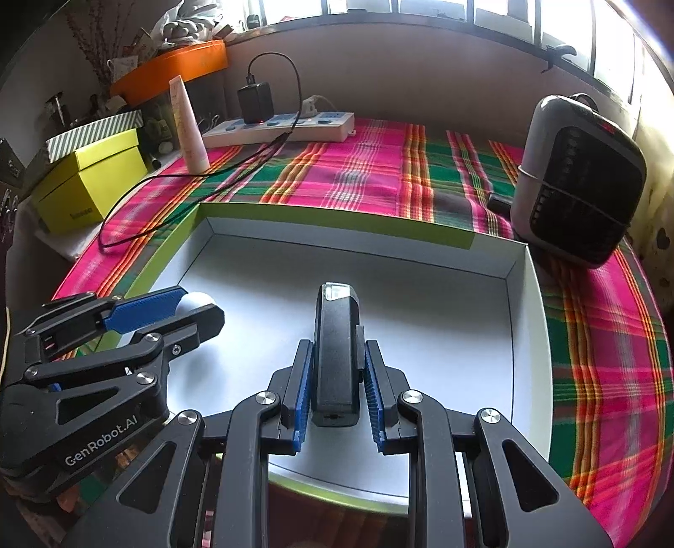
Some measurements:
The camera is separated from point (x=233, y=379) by 129 mm.
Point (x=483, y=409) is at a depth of 65 mm.
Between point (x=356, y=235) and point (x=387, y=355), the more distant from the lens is point (x=356, y=235).
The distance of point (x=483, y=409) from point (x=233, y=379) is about 122 mm.
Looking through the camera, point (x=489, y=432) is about 56 mm away.
